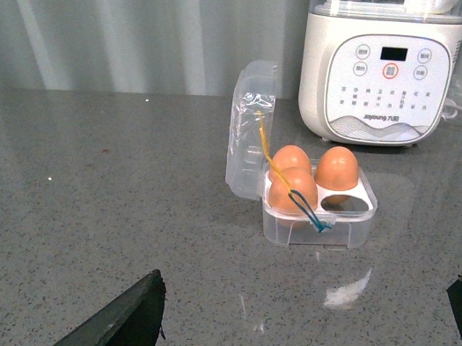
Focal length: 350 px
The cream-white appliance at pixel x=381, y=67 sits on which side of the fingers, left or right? Right.
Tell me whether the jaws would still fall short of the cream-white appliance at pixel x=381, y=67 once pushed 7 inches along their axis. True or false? True.
